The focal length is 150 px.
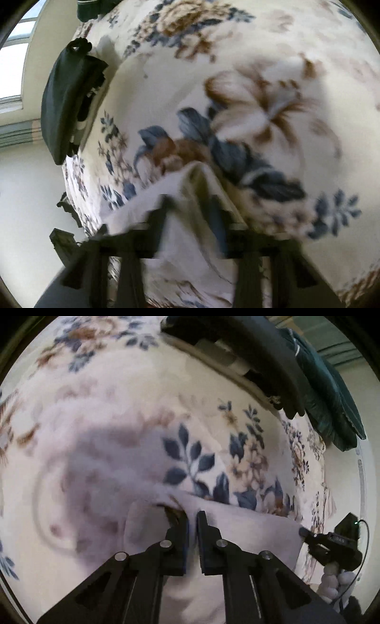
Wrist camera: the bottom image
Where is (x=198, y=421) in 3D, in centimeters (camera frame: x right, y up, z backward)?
(0.9, 6.6, -16.8)

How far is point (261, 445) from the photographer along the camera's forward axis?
235 mm

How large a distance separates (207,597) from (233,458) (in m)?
0.187

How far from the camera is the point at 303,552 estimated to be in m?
0.349

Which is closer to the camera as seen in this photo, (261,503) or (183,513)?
(183,513)

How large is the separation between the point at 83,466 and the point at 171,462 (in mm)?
86

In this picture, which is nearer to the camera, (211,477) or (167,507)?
(167,507)

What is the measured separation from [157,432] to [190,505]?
7.9 cm

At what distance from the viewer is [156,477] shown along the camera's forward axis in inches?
5.29

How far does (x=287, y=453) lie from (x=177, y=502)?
310 mm

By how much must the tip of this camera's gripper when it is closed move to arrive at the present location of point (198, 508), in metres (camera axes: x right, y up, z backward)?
(0.006, 0.004, -0.005)

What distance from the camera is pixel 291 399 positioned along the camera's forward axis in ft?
0.635

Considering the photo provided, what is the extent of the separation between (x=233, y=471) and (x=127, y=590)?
0.574 feet

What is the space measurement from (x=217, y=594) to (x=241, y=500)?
132mm

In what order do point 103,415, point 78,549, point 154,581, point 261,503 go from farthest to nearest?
1. point 261,503
2. point 103,415
3. point 78,549
4. point 154,581

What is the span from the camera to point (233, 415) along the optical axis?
20.5 centimetres

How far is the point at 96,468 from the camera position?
10.6cm

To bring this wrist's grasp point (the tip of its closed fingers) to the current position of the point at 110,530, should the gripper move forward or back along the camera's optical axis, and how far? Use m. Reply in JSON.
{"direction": "back", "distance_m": 0.024}

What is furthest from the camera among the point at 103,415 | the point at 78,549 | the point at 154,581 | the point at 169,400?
the point at 169,400

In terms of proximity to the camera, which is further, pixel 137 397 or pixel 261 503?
pixel 261 503

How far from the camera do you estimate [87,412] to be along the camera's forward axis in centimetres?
10.2

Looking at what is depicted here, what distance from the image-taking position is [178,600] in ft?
0.396

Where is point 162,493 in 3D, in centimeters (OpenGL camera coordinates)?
(-2.6, -1.6, -13.2)

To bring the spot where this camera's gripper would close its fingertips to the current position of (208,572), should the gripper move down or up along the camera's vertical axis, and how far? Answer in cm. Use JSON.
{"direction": "down", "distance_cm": 1.8}

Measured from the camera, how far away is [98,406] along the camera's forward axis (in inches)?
4.26

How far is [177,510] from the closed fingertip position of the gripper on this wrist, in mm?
14

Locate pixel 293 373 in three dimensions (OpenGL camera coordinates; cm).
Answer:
(17.9, 18.0, -15.9)
